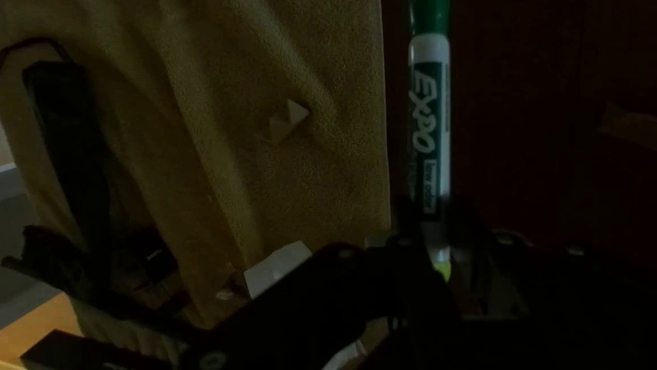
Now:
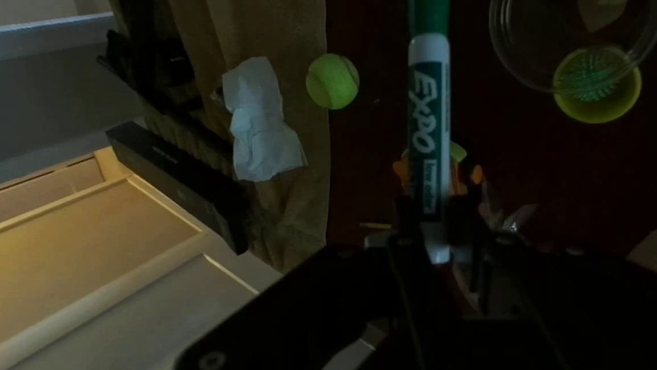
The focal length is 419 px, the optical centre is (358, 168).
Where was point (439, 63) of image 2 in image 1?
moved
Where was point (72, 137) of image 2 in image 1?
out of view
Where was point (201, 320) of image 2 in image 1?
out of view
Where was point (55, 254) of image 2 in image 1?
out of view
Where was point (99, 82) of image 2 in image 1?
out of view
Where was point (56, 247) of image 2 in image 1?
out of view
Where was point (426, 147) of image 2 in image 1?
moved
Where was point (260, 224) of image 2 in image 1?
out of view
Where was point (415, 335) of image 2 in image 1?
on the gripper
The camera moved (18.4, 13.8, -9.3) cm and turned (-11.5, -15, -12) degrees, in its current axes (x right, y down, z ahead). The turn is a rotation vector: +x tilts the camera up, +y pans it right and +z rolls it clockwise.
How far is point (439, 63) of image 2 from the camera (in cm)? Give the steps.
In image 1: it moved, so can't triangulate
Depth ≈ 16.5 cm
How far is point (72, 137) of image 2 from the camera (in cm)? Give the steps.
In image 1: out of view, so can't triangulate
Depth ≈ 186.3 cm
